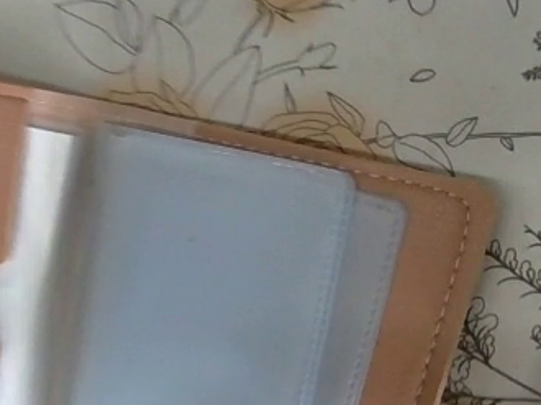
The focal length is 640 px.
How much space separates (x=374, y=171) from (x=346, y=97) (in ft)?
0.05

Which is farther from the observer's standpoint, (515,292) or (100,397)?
(100,397)

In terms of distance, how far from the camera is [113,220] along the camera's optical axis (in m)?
0.14

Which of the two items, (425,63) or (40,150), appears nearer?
(425,63)

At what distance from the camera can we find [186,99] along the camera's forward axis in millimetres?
139

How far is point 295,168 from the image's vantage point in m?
0.12

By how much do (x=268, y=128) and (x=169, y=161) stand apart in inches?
0.83

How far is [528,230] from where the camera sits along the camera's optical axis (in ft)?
0.38

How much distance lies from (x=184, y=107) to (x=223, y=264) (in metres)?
0.04

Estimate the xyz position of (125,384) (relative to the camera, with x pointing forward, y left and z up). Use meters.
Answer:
(0.135, 0.032, -0.040)

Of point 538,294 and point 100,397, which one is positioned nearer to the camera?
point 538,294

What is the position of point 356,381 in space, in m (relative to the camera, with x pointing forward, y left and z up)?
(0.123, -0.016, -0.034)

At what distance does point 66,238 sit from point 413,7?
0.09 metres

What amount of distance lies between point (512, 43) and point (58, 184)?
0.10 meters

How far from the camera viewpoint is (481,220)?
0.385 ft

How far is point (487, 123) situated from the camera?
11.8 centimetres

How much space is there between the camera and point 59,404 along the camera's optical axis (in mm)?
143

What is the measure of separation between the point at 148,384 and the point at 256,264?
0.04 m

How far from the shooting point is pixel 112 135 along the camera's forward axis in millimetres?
135

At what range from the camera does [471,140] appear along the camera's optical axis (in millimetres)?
119

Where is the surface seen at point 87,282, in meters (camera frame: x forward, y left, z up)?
(0.139, 0.041, -0.018)
